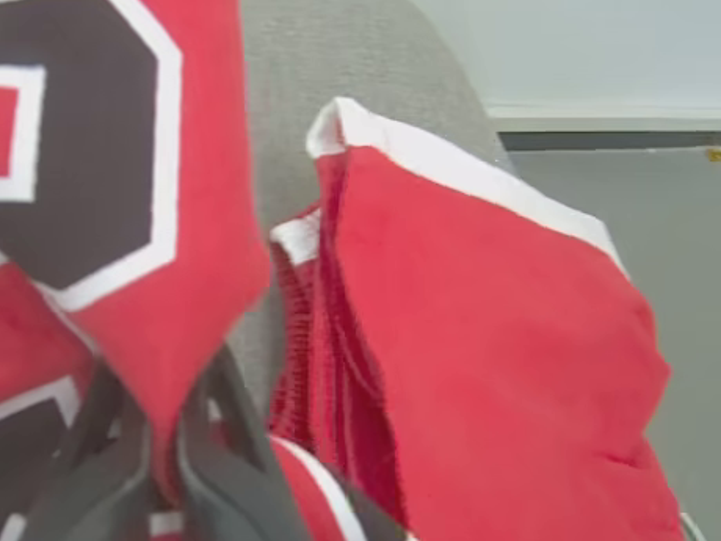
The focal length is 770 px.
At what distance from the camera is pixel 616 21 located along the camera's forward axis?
669 millimetres

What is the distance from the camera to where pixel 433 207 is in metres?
0.23

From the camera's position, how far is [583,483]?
22.0 centimetres

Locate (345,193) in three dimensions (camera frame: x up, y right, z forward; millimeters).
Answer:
(21, -5, 217)

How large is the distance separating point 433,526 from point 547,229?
0.11 metres

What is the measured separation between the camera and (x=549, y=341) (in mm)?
227

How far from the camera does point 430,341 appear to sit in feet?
0.68

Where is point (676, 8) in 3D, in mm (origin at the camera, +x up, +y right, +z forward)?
(207, 245, 689)

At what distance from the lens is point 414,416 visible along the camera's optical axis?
19.2 centimetres

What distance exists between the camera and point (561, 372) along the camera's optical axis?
0.750 ft

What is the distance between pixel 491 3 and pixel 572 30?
0.09 meters

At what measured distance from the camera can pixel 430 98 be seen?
13.82 inches

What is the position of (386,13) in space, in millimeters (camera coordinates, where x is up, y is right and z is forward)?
(119, 10, 376)

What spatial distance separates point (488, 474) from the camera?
19.7 cm
